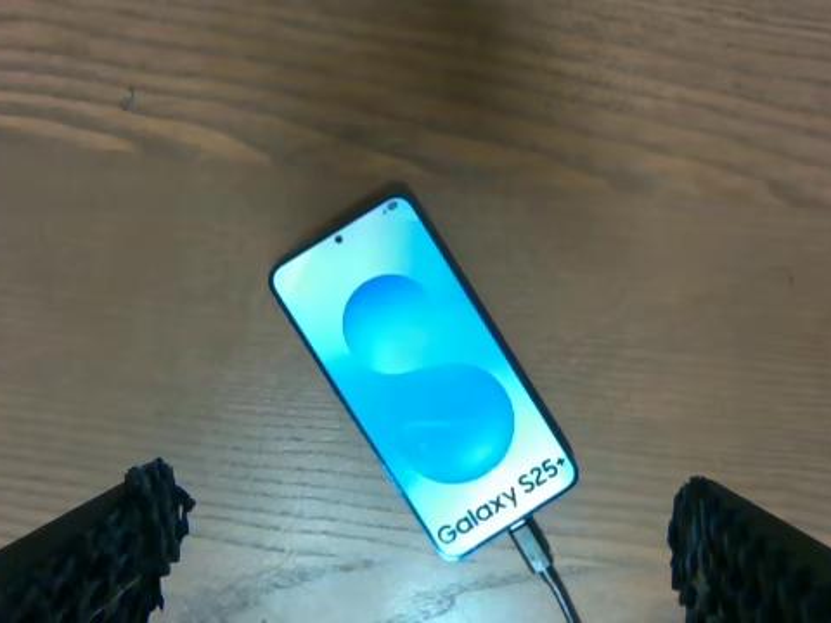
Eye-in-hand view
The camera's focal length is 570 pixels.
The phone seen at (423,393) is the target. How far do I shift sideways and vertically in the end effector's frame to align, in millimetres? The in-plane displacement from the gripper axis to the phone seen at (423,393) amounts to 1 mm to the left and 71 mm down.
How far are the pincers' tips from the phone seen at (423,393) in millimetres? The fingertips are 157 mm from the phone seen at (423,393).
